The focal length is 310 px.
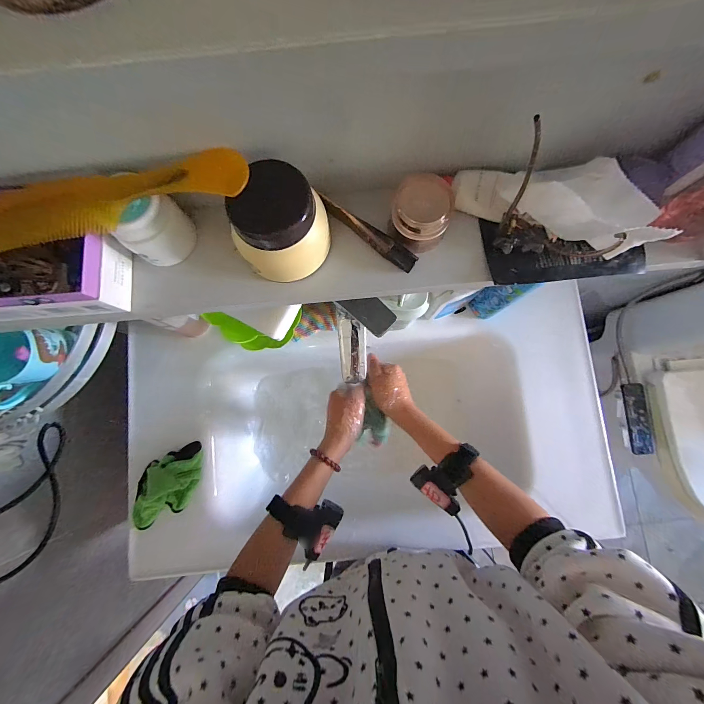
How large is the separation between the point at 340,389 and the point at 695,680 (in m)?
0.385

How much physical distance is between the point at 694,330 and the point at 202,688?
1.217 m

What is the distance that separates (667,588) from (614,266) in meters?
0.254

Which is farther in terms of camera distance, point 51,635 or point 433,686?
point 51,635

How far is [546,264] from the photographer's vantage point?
290 millimetres

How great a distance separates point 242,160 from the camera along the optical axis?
23.5 cm

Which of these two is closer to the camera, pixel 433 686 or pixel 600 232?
pixel 433 686

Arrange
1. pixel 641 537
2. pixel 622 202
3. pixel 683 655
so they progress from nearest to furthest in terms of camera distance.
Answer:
pixel 683 655 < pixel 622 202 < pixel 641 537

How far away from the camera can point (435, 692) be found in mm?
194

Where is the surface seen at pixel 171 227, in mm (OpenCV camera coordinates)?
(-154, -106, 269)

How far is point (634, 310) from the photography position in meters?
0.851

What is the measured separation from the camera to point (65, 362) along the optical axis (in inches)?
16.83

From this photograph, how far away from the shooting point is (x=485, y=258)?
0.949 ft

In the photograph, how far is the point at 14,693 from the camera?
1.579 feet

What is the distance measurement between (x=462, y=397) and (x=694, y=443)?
1085mm

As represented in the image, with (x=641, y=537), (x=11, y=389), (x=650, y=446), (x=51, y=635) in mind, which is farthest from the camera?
(x=641, y=537)

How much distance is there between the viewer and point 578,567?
0.819ft

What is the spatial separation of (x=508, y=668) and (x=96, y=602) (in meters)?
0.789

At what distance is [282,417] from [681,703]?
0.567 m

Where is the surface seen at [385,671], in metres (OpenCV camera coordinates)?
(0.021, 0.204, 0.201)

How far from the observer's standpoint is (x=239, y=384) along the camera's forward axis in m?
0.597

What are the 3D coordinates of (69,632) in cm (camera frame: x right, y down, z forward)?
(-50.7, 50.4, 56.5)

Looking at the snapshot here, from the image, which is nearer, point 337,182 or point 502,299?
point 337,182
